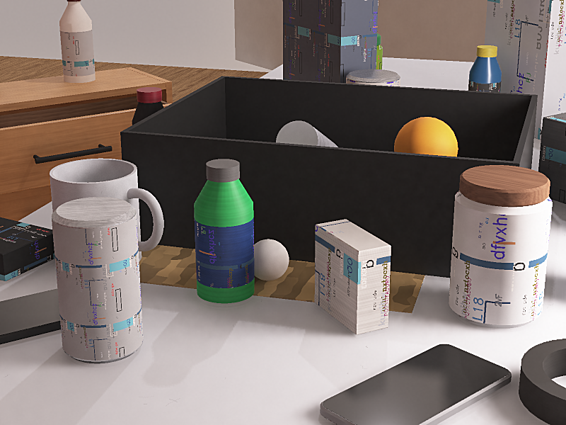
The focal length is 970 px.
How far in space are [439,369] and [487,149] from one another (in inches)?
19.49

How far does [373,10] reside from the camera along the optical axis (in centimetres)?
136.1

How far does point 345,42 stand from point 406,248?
0.489m

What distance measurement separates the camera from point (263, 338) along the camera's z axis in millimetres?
825

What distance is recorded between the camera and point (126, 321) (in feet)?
2.558

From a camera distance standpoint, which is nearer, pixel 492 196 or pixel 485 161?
pixel 492 196

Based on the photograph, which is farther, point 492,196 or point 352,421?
point 492,196

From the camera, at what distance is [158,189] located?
3.305 ft

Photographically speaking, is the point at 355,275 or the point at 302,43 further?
the point at 302,43

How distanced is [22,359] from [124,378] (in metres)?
0.094

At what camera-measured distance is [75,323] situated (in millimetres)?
772

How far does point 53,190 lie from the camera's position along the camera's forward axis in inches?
37.19

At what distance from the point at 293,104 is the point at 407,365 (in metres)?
0.554

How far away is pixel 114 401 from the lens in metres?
0.728

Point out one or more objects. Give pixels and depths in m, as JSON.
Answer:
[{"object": "can", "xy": [97, 278], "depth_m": 0.756}, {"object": "ball", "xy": [269, 260], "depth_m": 0.916}]

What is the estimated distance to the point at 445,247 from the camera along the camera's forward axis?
36.84 inches

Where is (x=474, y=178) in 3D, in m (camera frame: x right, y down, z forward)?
(0.163, -0.029, 0.829)

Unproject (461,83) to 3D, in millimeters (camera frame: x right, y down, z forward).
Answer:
(331, -238, 1804)
